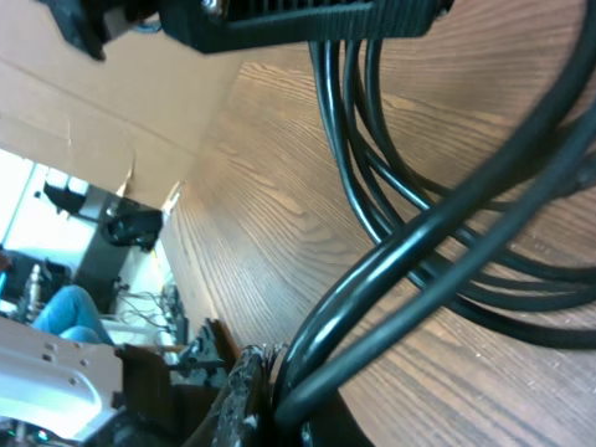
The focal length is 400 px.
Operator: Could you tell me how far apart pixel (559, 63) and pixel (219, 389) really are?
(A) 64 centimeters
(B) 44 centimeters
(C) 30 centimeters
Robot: B
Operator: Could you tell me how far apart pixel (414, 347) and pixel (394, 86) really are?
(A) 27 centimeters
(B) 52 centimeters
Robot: A
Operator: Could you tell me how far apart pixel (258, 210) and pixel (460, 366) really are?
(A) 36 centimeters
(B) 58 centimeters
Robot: A
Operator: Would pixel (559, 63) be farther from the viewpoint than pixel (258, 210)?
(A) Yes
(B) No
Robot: B
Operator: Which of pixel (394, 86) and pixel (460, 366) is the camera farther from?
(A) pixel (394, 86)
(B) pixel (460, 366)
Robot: A
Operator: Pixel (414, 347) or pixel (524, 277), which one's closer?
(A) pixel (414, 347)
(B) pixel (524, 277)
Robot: B
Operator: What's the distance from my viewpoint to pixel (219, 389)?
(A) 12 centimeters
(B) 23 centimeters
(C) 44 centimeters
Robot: C
